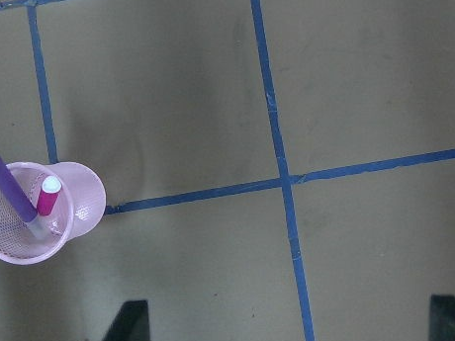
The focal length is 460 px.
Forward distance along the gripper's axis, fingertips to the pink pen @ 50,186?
23.3 cm
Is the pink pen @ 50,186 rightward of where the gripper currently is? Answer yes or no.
no
